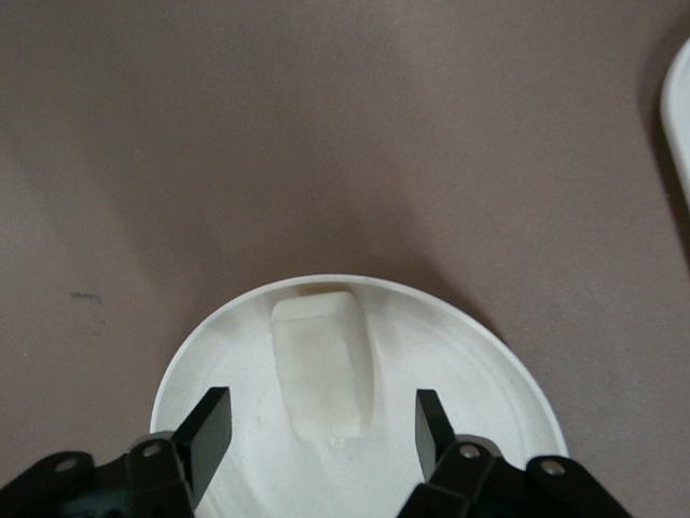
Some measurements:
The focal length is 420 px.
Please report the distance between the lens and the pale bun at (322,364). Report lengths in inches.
Around 6.8 inches
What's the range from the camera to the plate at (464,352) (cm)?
Around 18.7 centimetres
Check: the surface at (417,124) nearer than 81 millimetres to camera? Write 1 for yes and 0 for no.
0
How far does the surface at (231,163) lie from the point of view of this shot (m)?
Around 0.201 metres
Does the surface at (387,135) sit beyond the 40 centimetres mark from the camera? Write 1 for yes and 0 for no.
0
